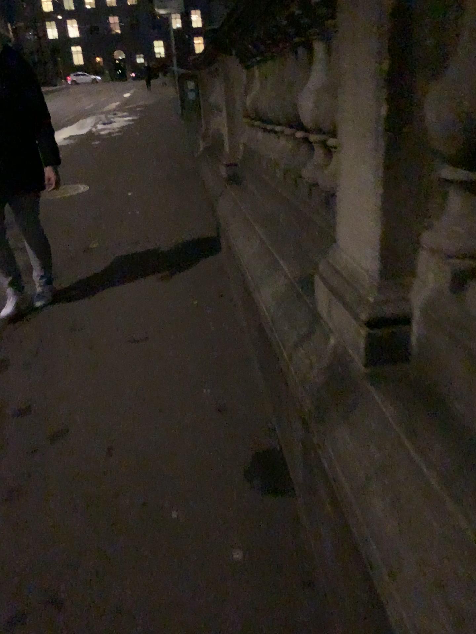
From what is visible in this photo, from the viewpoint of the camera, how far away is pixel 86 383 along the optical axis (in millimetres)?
2514

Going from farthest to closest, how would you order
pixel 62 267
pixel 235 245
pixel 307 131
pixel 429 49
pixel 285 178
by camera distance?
pixel 62 267
pixel 235 245
pixel 285 178
pixel 307 131
pixel 429 49

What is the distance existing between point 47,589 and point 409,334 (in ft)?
4.08

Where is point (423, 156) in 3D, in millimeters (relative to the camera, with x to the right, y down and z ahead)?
(362, -299, 1018)

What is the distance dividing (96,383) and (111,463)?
0.60 meters

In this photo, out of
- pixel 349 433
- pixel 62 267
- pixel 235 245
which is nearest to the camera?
pixel 349 433

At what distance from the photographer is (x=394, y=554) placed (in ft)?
2.85

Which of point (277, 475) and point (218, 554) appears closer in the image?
point (218, 554)

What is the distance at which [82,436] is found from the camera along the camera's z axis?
2152mm

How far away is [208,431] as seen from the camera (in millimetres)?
2086

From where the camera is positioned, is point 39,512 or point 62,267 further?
point 62,267

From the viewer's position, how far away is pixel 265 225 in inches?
105

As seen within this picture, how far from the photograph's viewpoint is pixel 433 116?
1.00 meters

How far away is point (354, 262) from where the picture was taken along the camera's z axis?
127 centimetres

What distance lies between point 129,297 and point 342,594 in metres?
2.56

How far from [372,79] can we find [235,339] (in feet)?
5.89

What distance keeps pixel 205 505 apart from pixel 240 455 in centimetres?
25

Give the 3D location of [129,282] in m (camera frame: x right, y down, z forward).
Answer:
(-0.76, -0.19, 3.68)

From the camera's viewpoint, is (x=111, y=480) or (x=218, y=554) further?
(x=111, y=480)

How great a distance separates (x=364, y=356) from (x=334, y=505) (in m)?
0.34

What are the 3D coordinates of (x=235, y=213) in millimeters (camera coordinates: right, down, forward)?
(-9, -610, 3299)

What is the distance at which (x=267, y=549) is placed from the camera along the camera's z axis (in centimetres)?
156

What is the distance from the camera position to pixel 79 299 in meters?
3.48
